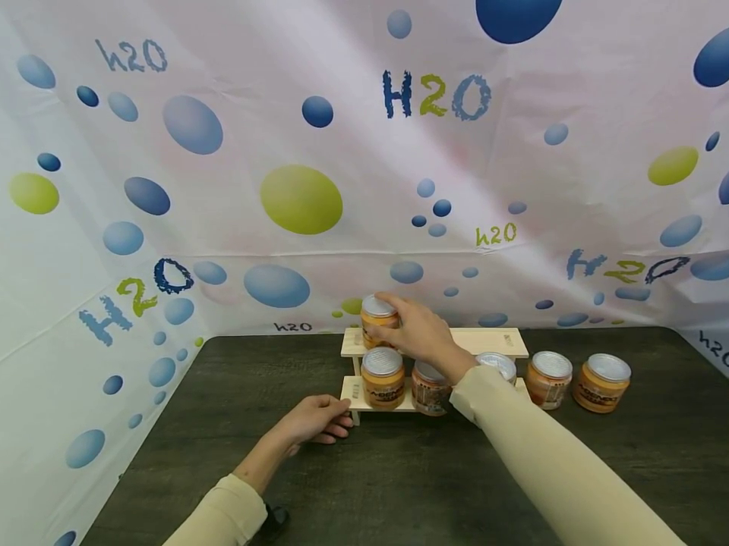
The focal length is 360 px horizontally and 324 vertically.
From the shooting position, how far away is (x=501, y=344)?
1.894 feet

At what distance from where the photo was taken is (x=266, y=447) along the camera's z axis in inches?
17.47

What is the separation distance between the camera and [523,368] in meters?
0.586

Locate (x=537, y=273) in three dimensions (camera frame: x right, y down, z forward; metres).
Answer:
(0.313, 0.000, 0.634)

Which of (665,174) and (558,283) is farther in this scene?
(558,283)

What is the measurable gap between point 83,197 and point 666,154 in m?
0.796

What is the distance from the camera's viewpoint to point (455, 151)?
0.492m

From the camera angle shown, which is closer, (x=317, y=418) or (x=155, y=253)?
(x=317, y=418)

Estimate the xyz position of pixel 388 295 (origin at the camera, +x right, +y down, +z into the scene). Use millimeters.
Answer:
(36, 37, 529)

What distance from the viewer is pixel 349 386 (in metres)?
0.596

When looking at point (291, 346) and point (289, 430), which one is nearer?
point (289, 430)

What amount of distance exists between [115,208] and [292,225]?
0.886 ft

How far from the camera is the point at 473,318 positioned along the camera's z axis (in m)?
0.726

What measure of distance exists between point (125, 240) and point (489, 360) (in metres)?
0.603

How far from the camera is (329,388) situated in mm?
656

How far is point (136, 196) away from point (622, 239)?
2.492ft

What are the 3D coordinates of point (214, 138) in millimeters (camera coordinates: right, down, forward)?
(-197, -197, 477)

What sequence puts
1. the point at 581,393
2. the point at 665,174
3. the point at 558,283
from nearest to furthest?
the point at 665,174
the point at 581,393
the point at 558,283

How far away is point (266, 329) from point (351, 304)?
0.208 m

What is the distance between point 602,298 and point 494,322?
0.208m

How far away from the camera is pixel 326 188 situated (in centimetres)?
51.8

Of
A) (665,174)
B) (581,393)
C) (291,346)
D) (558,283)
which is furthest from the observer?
(291,346)

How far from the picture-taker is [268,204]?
546 millimetres
